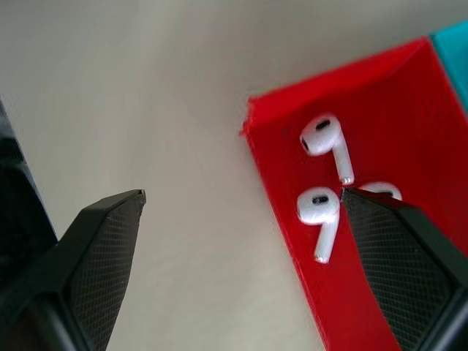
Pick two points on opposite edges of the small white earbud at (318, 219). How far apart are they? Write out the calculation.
Real size ≈ 4.1 cm
Endpoints: (318, 187), (318, 261)
Apparent size = 261 − 187 = 74 px
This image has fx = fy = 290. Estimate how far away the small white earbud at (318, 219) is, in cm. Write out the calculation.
Distance from the camera = focal length × real size ÷ apparent size = 290 × 4.1 ÷ 74 = 16.1 cm
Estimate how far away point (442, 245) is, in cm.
6.2
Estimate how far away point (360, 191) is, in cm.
9.7
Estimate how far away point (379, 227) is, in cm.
7.9
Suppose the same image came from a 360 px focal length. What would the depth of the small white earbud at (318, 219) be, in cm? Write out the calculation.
Distance from the camera = focal length × real size ÷ apparent size = 360 × 4.1 ÷ 74 = 19.9 cm
